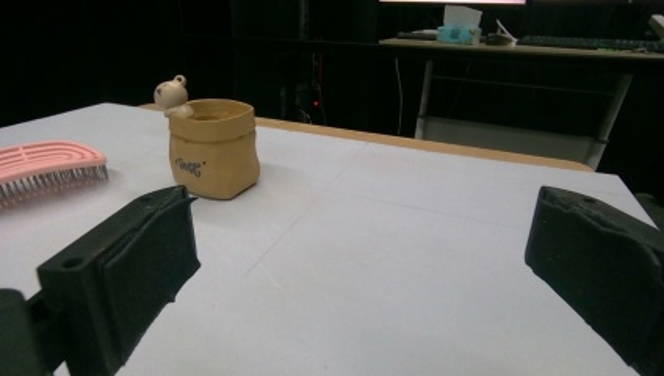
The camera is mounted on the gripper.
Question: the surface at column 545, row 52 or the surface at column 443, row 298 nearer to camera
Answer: the surface at column 443, row 298

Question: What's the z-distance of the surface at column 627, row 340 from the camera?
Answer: 0.065 m

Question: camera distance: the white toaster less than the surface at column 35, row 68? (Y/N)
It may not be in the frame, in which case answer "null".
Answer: null

